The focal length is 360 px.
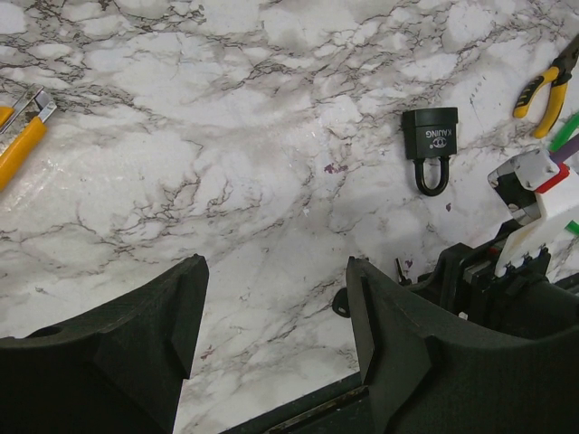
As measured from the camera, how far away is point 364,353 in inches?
4.70

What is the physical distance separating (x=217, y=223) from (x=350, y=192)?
132 millimetres

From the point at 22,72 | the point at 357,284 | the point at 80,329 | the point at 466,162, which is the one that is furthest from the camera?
the point at 466,162

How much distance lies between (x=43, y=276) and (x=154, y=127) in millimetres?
140

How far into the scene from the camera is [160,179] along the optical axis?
0.937 feet

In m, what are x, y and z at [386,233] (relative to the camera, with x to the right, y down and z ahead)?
(0.097, 0.013, 0.366)

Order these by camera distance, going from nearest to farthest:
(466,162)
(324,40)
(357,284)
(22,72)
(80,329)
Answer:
(80,329) < (357,284) < (22,72) < (324,40) < (466,162)

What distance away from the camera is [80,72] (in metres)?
0.261

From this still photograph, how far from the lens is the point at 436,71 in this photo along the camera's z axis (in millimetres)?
376

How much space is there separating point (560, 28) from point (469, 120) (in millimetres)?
190

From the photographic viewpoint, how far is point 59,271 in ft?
0.867

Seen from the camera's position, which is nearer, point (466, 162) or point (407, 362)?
point (407, 362)

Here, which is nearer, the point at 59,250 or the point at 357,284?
the point at 357,284

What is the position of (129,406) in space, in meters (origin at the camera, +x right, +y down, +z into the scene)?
(-0.037, 0.042, 0.080)

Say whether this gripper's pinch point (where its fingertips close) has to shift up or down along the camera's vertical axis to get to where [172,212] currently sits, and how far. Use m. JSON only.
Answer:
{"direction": "up", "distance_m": 0.026}

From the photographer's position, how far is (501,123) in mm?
413

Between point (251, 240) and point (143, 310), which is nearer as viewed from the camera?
point (143, 310)

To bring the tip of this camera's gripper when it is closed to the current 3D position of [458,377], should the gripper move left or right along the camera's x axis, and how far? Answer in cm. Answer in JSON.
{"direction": "right", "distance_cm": 3.2}

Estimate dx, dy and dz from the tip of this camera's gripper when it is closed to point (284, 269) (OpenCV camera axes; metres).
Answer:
(-0.001, 0.026, 0.179)

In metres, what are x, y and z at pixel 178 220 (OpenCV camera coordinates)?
(-0.094, -0.001, 0.293)

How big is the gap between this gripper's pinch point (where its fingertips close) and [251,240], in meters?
0.169

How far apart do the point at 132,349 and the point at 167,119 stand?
0.790ft

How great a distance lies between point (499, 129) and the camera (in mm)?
413

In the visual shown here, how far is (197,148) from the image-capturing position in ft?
0.966

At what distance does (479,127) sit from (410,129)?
0.359 ft

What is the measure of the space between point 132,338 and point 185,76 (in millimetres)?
257

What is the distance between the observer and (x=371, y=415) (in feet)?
1.231
